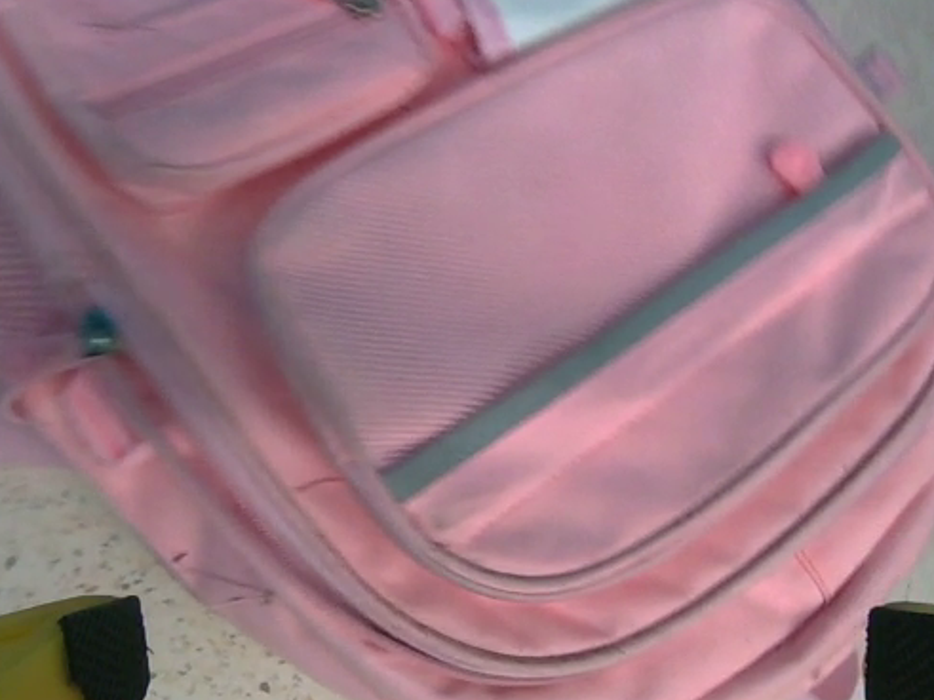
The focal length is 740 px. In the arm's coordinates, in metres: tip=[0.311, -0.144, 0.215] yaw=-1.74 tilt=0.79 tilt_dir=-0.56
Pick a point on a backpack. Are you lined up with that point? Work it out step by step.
Backpack: pixel (478, 276)
Spot straight below the gripper: (345, 589)
Offset right in the image ~ 0.032 m
Offset up in the image ~ 0.090 m
Image right, in the arm's axes = (cos(yaw), sin(yaw)) = (cos(-1.74), sin(-1.74)) = (-0.168, -0.986)
Image up, in the arm's axes = (-sin(yaw), cos(yaw)) = (0.986, -0.168)
Move = offset right * image right + offset up * image up = 0.032 * (-0.168, -0.986) + 0.090 * (0.986, -0.168) = (0.083, -0.047) m
Goal = tip + move = (0.311, -0.144) + (0.083, -0.047) = (0.394, -0.191) m
Length of the move = sqrt(0.083**2 + (-0.047)**2) = 0.095 m
Lined up (within 0.02 m)? 0.095 >= 0.02, so no
